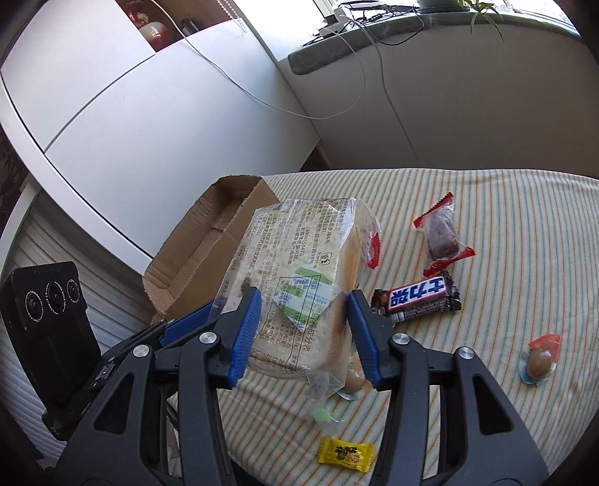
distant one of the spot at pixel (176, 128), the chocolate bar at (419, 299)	the spot at pixel (176, 128)
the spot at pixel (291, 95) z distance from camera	63.1cm
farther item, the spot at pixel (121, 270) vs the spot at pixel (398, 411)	the spot at pixel (121, 270)
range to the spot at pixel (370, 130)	61.6cm
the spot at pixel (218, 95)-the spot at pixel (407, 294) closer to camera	the spot at pixel (407, 294)
